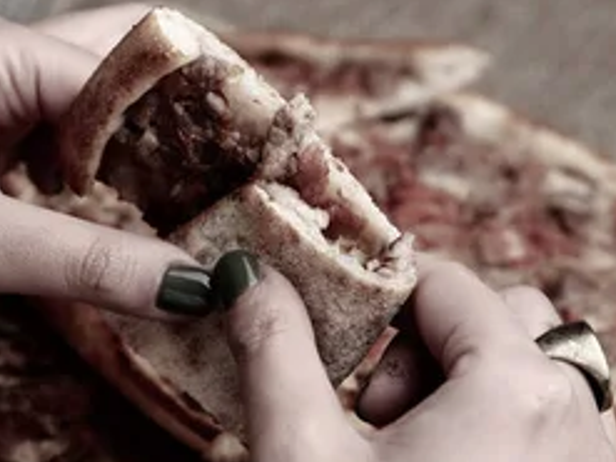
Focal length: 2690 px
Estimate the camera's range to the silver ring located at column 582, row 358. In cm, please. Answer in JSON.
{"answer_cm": 61.4}

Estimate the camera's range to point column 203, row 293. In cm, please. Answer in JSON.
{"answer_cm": 61.2}

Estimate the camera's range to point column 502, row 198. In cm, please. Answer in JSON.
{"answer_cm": 77.5}

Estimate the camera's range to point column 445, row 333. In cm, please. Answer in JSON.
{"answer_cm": 60.4}

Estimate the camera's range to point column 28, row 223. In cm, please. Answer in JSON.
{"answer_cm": 62.6}

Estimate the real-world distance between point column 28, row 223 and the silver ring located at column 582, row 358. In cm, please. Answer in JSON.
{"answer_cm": 13.1}

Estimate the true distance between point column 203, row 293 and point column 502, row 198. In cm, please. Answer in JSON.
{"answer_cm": 18.6}

